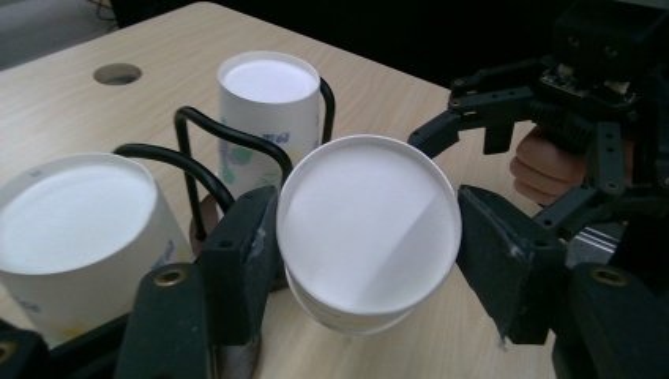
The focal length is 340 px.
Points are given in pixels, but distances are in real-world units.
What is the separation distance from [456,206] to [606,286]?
0.037 metres

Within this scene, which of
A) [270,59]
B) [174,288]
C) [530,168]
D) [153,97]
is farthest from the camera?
[153,97]

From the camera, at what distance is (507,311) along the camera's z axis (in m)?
0.075

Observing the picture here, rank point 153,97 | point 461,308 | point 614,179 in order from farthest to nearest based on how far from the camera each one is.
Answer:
point 153,97 > point 461,308 > point 614,179

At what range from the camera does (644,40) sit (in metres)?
0.155

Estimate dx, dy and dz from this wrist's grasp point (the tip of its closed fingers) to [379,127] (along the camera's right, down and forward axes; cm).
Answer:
(4.4, -8.2, 29.5)

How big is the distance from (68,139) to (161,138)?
8.0 centimetres

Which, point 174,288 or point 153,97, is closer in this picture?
point 174,288

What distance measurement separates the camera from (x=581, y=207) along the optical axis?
15.2 centimetres

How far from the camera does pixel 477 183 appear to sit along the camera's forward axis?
368 mm

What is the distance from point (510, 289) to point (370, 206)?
0.039 m

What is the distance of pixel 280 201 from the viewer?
0.297 ft

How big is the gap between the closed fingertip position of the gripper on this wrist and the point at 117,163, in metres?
0.098

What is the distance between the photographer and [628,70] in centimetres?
16.9

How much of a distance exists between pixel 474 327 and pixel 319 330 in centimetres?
11.7

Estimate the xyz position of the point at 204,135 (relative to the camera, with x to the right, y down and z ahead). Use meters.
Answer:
(-0.133, -0.056, 0.349)

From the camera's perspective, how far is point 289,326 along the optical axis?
9.24 inches

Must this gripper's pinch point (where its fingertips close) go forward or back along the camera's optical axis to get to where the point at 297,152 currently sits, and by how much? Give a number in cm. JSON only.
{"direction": "forward", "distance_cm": 7.6}

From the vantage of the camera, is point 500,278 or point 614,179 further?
point 614,179

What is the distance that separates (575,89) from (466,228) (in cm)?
15.2

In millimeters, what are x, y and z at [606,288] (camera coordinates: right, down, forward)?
(49, 18, 62)

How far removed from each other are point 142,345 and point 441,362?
0.230 m

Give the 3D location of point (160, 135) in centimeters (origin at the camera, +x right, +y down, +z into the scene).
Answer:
(-17.3, -5.4, 33.8)

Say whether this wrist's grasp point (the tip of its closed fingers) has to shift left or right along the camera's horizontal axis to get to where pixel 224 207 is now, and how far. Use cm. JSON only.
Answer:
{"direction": "left", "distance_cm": 5.5}

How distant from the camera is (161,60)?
429 millimetres

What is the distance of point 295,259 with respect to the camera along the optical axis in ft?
0.292

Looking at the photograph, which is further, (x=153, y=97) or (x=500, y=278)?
(x=153, y=97)
